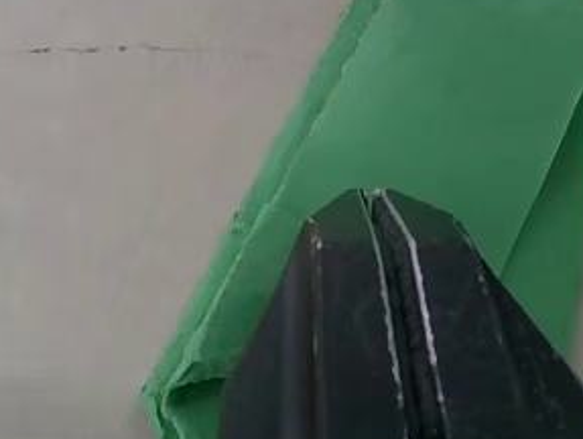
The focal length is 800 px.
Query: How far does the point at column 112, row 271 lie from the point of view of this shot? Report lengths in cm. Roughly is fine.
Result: The camera is 10cm from the point at column 112, row 271.
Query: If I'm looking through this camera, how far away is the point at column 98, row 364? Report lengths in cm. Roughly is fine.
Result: Somewhere near 10cm.
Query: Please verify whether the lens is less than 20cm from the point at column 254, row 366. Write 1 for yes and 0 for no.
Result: 1
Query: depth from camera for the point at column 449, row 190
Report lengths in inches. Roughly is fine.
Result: Roughly 4in.
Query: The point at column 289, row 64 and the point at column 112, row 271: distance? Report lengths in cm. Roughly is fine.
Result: About 4cm apart.
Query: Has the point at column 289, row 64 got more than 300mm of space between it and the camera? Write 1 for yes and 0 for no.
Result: 0
